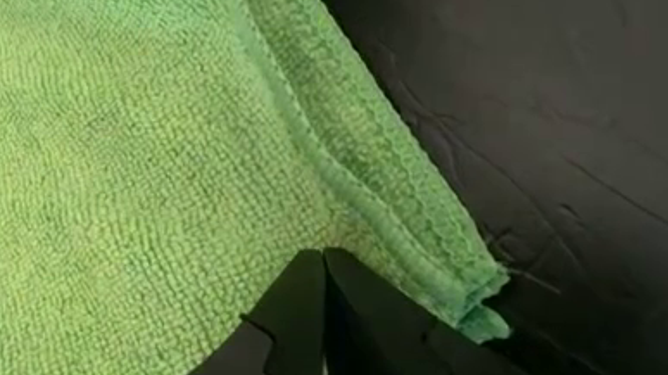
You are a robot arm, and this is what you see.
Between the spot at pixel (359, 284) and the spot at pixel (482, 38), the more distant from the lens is the spot at pixel (482, 38).
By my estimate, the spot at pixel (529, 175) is 112 millimetres from the camera.
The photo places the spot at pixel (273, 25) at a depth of 127 millimetres.
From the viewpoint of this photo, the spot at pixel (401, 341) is 70 millimetres away.
